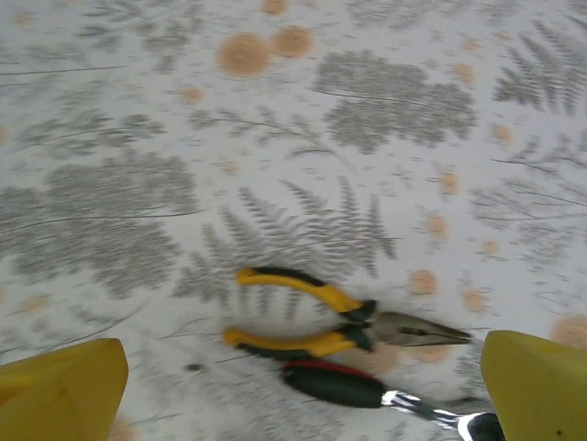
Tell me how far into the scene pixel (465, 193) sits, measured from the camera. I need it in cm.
roughly 26.8 centimeters
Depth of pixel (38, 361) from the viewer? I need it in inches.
roughly 3.1 inches
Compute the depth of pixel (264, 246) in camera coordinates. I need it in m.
roughly 0.252 meters
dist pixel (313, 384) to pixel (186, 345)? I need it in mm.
roughly 87 millimeters
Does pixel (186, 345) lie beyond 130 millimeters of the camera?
yes
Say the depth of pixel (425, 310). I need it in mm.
roughly 248 millimeters
